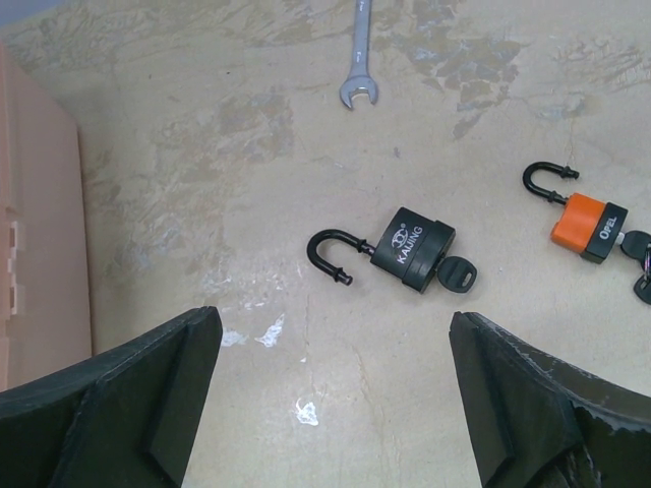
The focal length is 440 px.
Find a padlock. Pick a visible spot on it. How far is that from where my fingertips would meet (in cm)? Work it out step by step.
Where the fingertips would meet: at (334, 319), depth ~ 14.8 cm
Padlock: at (586, 231), depth ~ 32.8 cm
Forward = object depth - fingertip depth = 32.8 - 14.8 = 18.0 cm
Right of the fingertips ~ 18.0 cm
Down from the fingertips ~ -3.7 cm
Straight-line distance = sqrt(forward**2 + right**2 + down**2) = sqrt(18.0**2 + 18.0**2 + (-3.7)**2) = 25.7 cm
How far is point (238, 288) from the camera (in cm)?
37.5
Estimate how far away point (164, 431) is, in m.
0.105
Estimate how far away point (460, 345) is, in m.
0.139
